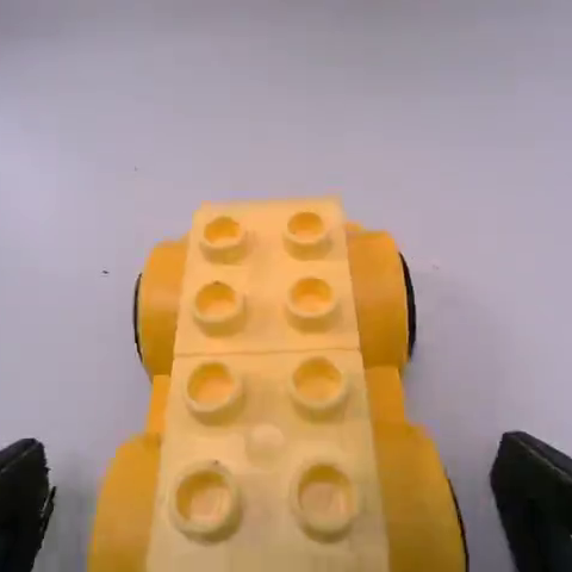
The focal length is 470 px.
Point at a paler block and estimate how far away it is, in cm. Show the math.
Pixel: (269, 482)
Edge pixels: (161, 461), (374, 461)
Size in the image = 374 − 161 = 213 px
Actual size ≈ 3.1 cm
Distance = focal length × actual size / size in the image = 470 × 3.1 / 213 = 6.8 cm
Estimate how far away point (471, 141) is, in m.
0.169
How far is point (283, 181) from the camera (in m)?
0.162
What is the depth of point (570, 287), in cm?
12.7
